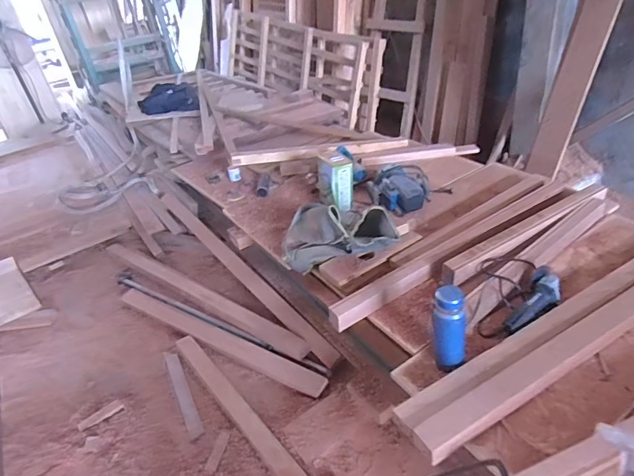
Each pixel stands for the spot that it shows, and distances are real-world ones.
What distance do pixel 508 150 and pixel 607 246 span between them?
1.261 metres

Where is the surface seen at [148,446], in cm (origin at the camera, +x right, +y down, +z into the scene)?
(-64.1, 79.2, 170.8)

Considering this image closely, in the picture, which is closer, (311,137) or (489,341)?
(489,341)

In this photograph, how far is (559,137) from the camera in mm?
2338

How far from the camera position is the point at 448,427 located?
1.008 m

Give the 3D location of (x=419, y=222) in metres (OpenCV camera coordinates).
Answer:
(0.447, -0.069, 1.882)

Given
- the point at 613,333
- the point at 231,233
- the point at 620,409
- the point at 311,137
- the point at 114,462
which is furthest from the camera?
the point at 311,137

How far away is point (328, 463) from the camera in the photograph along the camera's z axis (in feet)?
5.133

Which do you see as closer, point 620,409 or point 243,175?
point 620,409

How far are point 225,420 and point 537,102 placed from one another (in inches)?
88.25

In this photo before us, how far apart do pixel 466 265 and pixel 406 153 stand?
1090 mm

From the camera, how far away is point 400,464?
1.505 m

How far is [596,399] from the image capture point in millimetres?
1108

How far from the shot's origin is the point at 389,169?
79.90 inches

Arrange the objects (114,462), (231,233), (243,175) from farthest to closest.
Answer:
(243,175) → (231,233) → (114,462)

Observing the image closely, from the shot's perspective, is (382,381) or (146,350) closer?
(382,381)

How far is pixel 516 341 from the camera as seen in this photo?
4.095 feet

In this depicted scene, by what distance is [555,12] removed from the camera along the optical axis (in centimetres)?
209.9

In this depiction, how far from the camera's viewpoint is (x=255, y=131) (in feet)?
9.099

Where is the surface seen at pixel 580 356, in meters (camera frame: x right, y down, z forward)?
(0.725, 0.326, 1.171)

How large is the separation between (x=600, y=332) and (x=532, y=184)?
82.3 centimetres

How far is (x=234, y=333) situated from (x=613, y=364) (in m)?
1.524

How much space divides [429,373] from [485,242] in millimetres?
542
